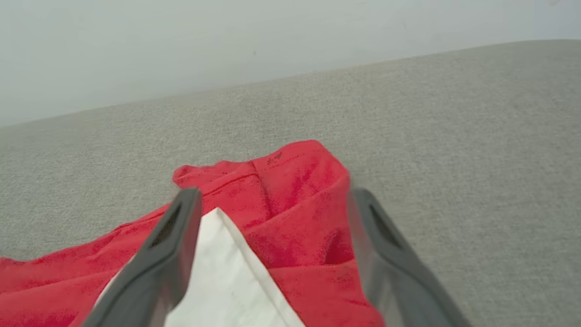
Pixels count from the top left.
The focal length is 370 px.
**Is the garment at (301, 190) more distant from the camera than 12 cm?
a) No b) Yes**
b) Yes

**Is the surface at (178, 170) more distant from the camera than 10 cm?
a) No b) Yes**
b) Yes

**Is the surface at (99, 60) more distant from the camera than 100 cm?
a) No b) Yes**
a) No

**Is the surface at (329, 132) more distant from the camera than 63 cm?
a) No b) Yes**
a) No

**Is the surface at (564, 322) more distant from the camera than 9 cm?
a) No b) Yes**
b) Yes

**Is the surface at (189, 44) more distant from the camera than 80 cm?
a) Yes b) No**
b) No

